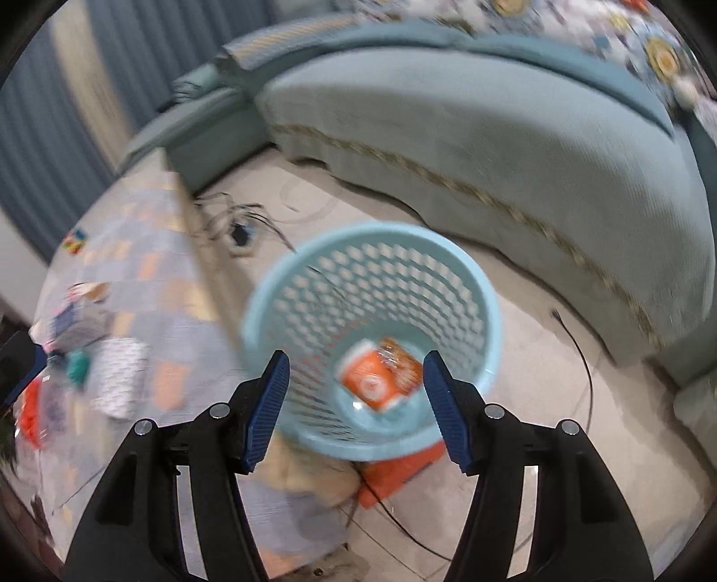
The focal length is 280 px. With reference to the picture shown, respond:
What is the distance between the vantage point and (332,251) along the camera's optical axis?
0.35m

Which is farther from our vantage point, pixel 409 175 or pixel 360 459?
pixel 409 175

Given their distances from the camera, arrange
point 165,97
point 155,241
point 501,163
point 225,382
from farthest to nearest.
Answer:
point 165,97 → point 501,163 → point 155,241 → point 225,382

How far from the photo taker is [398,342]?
0.50 metres

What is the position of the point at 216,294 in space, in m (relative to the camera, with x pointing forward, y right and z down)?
(0.279, -0.159, 0.004)

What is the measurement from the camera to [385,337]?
50.3cm

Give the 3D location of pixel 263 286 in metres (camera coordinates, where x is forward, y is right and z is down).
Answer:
(0.316, -0.113, -0.006)

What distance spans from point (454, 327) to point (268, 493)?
0.30 m

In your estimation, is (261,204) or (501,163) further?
(261,204)

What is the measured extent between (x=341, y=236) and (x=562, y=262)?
463 millimetres

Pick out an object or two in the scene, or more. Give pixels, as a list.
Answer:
- orange cup (370,385)

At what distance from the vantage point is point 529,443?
0.06m

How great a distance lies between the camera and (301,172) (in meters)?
1.08

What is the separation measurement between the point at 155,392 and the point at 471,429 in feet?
0.82

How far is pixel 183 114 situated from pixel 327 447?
1471mm

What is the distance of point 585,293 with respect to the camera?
0.45m

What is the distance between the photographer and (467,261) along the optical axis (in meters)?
0.29

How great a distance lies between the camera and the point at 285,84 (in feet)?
2.48
